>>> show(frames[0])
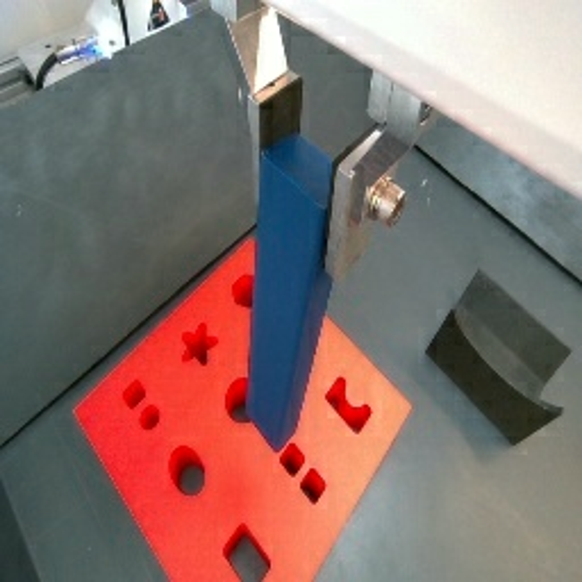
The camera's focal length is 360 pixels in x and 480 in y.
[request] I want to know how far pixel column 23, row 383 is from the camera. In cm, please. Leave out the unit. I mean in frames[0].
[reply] 35.8
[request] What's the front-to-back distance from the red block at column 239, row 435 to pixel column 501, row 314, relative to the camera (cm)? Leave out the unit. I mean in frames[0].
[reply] 10.7
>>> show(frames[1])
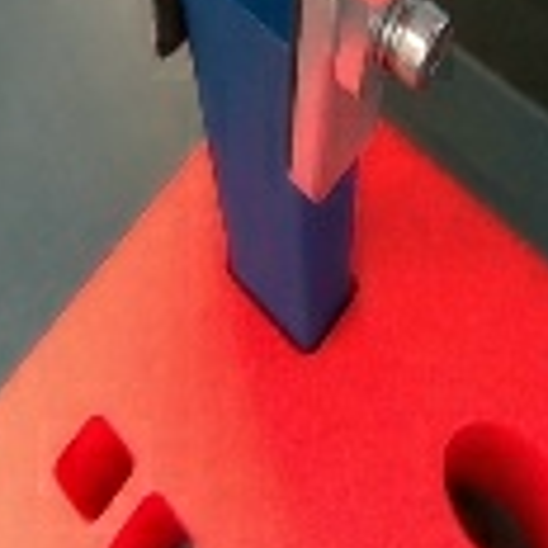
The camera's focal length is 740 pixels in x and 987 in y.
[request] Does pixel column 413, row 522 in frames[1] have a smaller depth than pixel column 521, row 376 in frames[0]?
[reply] yes
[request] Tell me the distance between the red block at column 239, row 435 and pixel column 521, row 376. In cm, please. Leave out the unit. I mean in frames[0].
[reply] 33.6
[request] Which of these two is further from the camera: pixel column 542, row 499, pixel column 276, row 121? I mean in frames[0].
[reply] pixel column 542, row 499
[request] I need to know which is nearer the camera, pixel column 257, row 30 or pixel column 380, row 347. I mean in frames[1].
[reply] pixel column 257, row 30
